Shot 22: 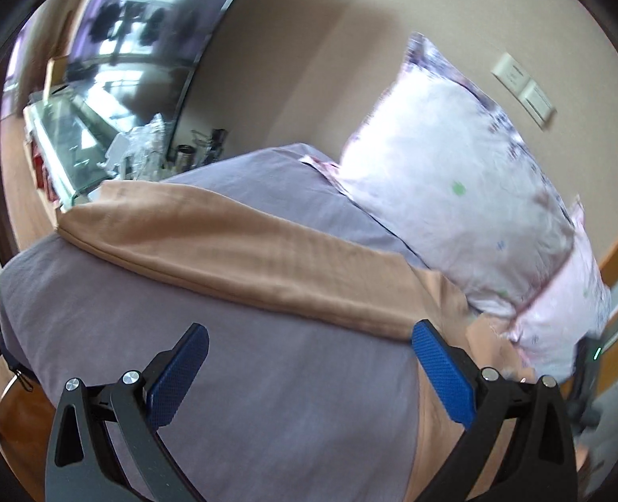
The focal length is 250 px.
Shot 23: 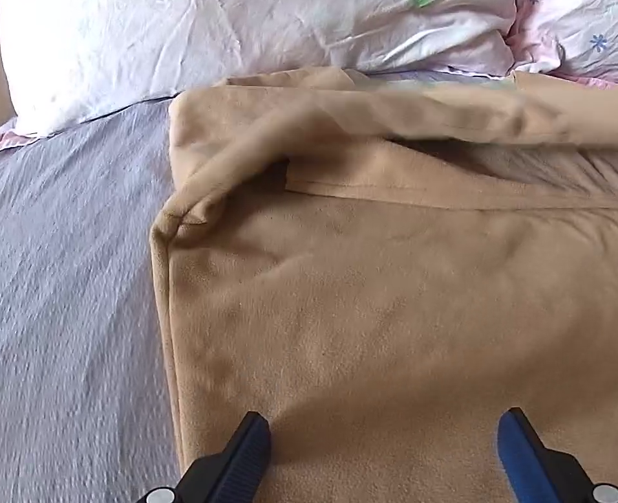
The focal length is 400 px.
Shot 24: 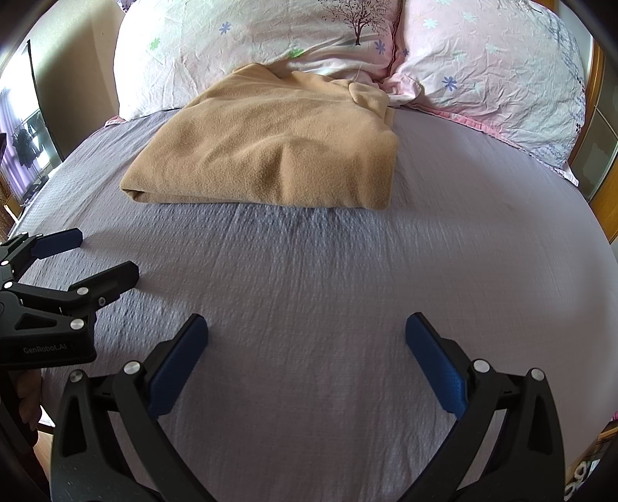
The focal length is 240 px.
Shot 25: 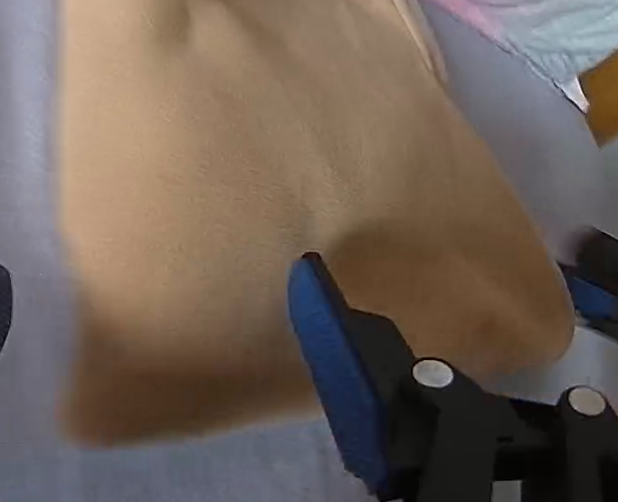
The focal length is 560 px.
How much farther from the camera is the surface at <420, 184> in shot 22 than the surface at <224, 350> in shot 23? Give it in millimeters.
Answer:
224 millimeters
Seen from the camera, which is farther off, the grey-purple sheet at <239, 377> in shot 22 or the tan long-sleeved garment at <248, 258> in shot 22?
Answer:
The tan long-sleeved garment
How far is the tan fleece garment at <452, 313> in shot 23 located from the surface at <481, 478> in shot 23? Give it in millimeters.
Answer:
64 millimeters
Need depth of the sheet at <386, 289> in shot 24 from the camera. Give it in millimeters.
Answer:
140 millimeters
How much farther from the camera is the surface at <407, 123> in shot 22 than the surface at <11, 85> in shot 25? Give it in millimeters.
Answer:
218 millimeters
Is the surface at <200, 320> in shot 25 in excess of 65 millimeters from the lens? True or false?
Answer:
True
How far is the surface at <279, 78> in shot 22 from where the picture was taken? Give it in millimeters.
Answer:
512 millimeters
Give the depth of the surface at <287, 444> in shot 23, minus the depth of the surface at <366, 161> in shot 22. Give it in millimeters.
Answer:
-287 millimeters
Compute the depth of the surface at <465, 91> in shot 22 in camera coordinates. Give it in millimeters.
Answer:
314 millimeters
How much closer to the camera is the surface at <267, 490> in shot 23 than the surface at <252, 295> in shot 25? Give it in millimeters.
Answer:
33 millimeters
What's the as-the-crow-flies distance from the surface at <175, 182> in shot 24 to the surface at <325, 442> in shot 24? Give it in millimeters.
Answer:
181 millimeters
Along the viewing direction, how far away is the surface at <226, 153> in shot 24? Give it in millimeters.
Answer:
139 millimeters
